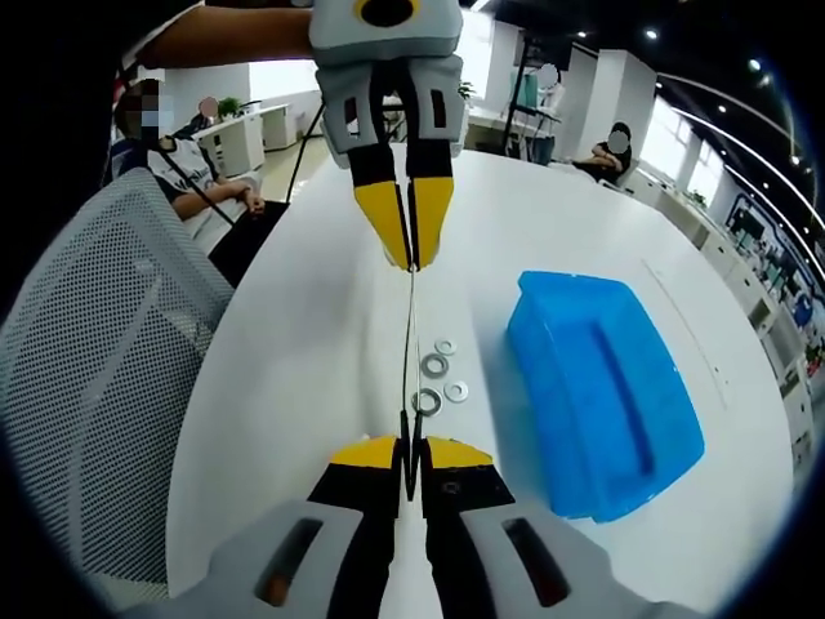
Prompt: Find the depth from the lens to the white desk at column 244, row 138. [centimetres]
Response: 219

